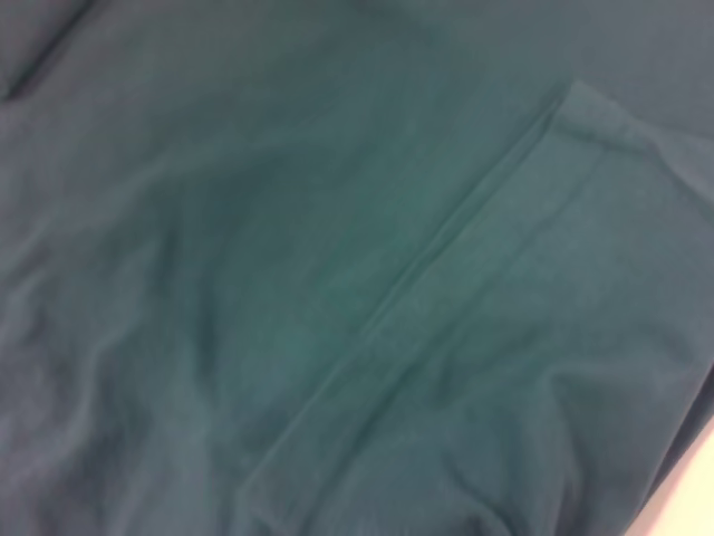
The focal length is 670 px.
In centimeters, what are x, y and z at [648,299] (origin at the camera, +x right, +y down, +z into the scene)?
(9.3, 0.9, 22.2)

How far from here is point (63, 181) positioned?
240 millimetres

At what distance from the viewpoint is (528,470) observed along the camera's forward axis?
20.3 cm

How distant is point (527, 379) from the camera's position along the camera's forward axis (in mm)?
215

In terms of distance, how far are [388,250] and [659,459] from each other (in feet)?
0.350

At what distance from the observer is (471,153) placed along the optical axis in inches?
9.72

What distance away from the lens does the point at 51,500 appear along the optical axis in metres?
0.202

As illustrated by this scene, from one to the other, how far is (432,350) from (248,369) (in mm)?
59

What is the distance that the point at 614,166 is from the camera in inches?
9.41

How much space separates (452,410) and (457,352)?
19 millimetres

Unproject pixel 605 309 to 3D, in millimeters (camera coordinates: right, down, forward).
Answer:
(79, 13, 223)

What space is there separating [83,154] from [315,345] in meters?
0.110

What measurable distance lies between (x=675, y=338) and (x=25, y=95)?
0.796 feet

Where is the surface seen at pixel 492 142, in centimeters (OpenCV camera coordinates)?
(4.7, -4.7, 24.9)

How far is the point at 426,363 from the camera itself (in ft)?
0.710

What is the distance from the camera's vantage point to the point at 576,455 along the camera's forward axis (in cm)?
20.6

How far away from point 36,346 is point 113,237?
1.69 inches

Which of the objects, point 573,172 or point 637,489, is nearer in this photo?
point 637,489

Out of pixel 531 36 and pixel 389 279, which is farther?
pixel 531 36

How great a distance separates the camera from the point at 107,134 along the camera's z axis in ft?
0.809
